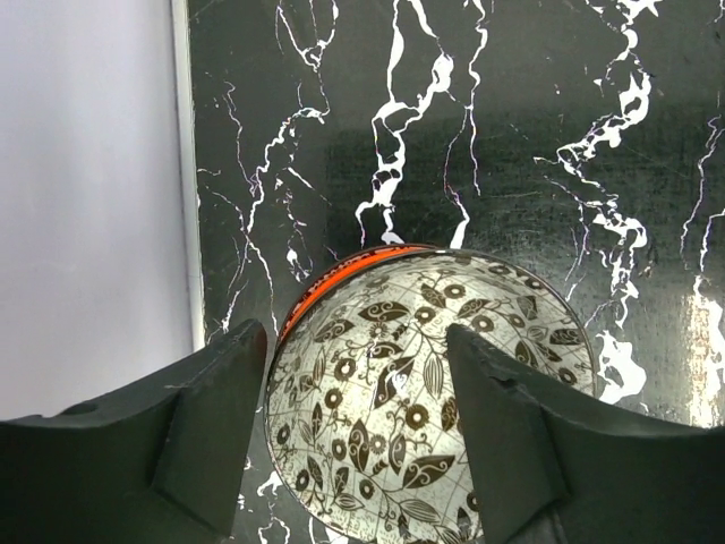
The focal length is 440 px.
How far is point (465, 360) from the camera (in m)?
0.126
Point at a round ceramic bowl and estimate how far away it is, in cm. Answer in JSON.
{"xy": [366, 439], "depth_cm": 19.4}
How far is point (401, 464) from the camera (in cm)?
19.3
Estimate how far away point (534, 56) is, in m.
0.240
